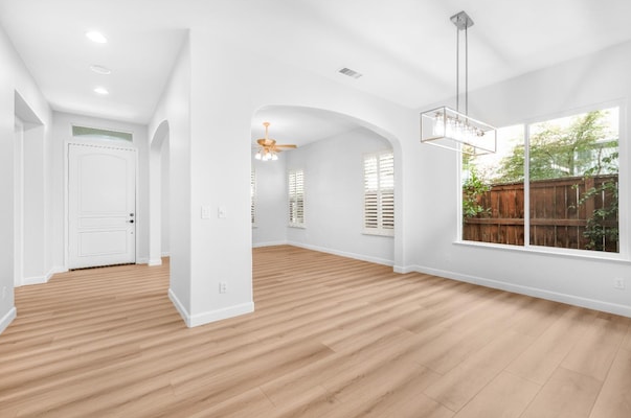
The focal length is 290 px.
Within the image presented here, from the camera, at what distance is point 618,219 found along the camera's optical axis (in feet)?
10.8

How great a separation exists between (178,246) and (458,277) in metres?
4.11

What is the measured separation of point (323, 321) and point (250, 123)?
7.46 feet

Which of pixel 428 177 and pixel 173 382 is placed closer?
pixel 173 382

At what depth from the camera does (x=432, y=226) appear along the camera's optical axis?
500cm

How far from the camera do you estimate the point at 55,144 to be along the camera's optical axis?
512cm

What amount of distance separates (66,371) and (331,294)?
2.73 metres

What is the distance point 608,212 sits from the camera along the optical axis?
3434 mm

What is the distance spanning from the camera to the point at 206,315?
9.53 feet

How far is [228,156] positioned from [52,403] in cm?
229

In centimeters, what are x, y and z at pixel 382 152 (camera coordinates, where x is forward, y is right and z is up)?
(597, 137, 118)

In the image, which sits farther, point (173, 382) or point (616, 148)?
point (616, 148)

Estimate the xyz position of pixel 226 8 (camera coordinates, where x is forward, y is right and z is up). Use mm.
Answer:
(2565, -802, 1801)

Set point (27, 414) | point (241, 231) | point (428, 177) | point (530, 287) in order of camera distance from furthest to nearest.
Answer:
point (428, 177), point (530, 287), point (241, 231), point (27, 414)

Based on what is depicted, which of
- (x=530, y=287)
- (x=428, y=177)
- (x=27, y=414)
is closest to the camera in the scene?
(x=27, y=414)

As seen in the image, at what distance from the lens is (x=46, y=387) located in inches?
74.0

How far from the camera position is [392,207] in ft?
19.1

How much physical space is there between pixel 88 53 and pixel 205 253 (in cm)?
268

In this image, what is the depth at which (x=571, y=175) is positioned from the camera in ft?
12.1

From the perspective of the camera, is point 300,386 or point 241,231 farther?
point 241,231

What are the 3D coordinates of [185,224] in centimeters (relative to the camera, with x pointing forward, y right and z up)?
(300, -136, -16)

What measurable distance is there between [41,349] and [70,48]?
307cm

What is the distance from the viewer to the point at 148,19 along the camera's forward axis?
2656 millimetres
